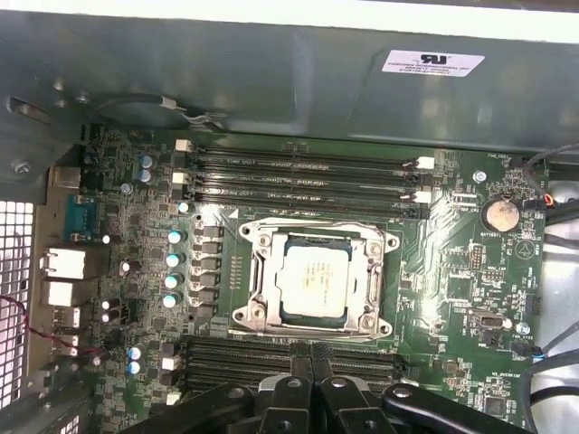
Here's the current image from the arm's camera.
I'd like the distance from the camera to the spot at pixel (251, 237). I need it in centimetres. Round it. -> 24 centimetres
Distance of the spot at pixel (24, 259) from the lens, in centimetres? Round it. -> 20 centimetres
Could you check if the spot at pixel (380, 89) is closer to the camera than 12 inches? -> yes
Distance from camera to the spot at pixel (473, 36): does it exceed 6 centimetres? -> yes
